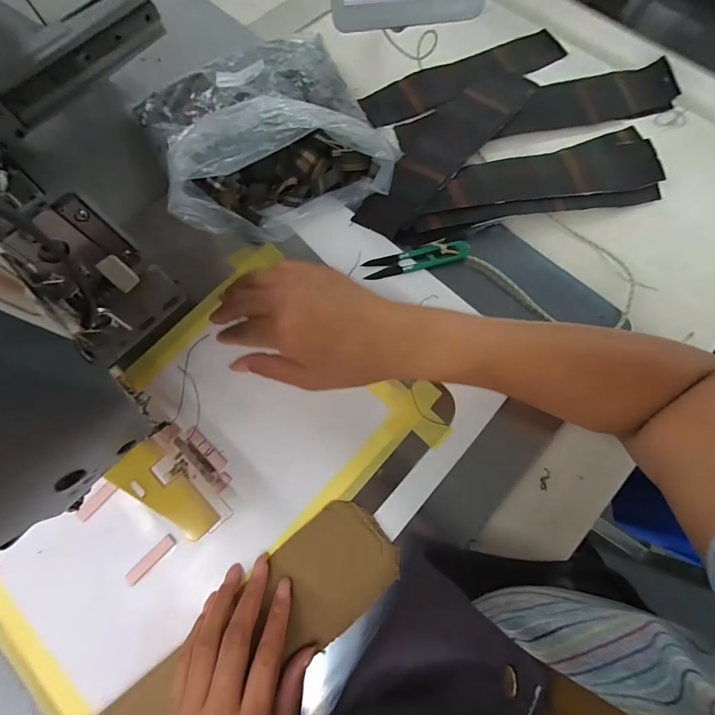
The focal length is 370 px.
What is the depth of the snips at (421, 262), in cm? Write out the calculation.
Opposite edges: (364, 277), (470, 250)
Physical size ≈ 10.7 cm
Size in the image = √((470 - 364)² + (277 - 250)²) = 109 px
Distance = focal length × physical size / size in the image = 370 × 10.7 / 109 = 36.3 cm
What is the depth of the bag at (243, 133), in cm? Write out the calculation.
Opposite edges: (183, 222), (389, 131)
Physical size ≈ 22.2 cm
Size in the image = √((389 - 183)² + (222 - 131)²) = 225 px
Distance = focal length × physical size / size in the image = 370 × 22.2 / 225 = 36.5 cm
